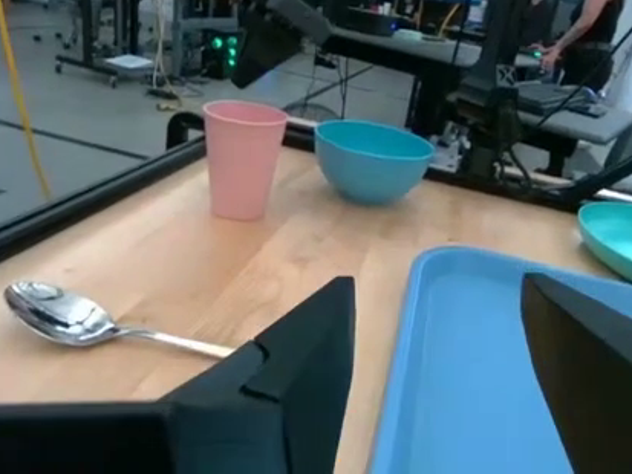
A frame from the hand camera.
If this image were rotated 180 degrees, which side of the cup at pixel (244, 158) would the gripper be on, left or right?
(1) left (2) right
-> (1)
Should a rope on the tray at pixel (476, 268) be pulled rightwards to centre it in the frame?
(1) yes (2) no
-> (2)
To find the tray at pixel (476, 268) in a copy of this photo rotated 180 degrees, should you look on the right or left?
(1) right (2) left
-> (2)
